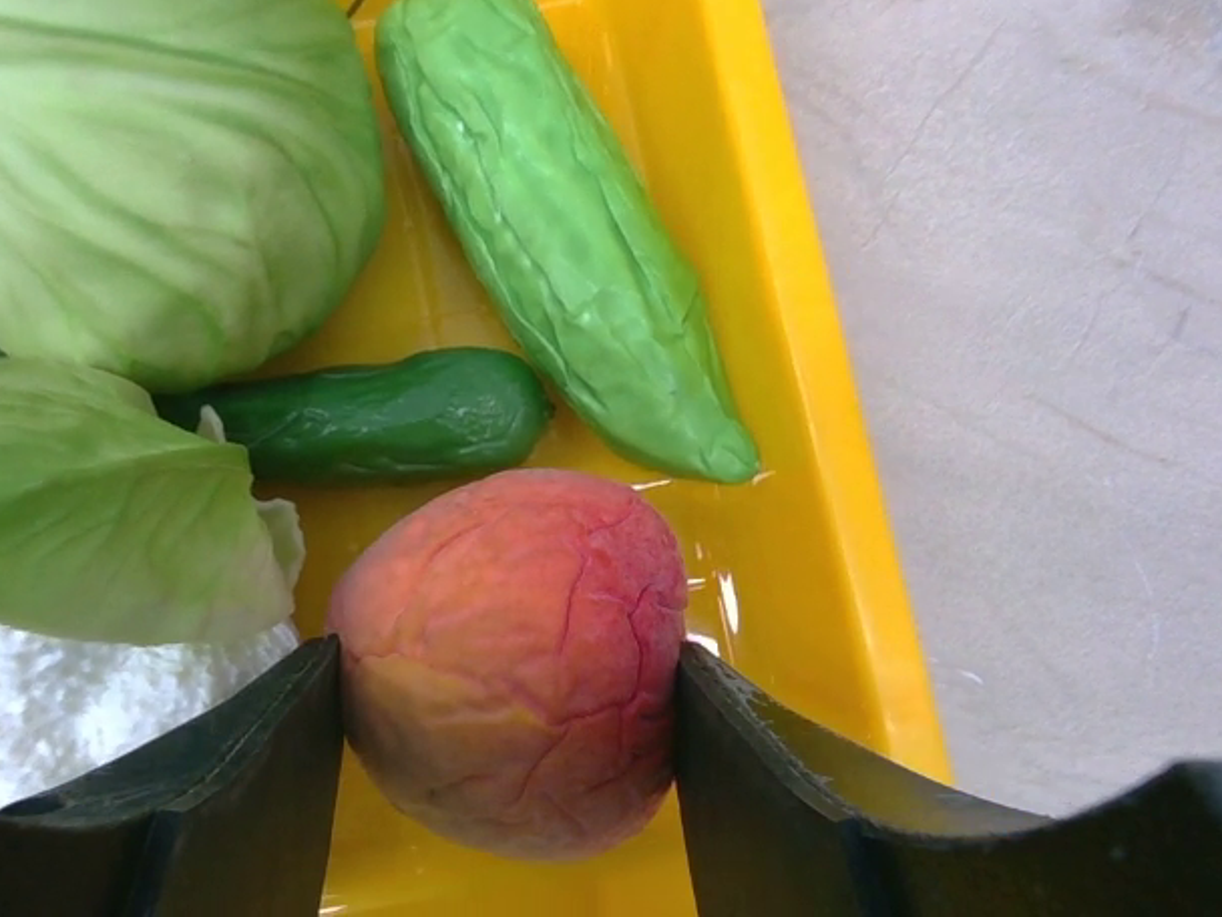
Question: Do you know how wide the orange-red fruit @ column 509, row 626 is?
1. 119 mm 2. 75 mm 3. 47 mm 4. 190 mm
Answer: 3. 47 mm

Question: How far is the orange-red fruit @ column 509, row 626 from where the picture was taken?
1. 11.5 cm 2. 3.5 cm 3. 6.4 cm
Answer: 1. 11.5 cm

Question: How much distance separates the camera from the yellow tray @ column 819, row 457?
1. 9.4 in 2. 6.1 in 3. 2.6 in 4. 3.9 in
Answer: 2. 6.1 in

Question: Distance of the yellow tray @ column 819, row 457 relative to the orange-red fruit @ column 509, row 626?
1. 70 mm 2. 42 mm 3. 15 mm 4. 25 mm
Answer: 1. 70 mm

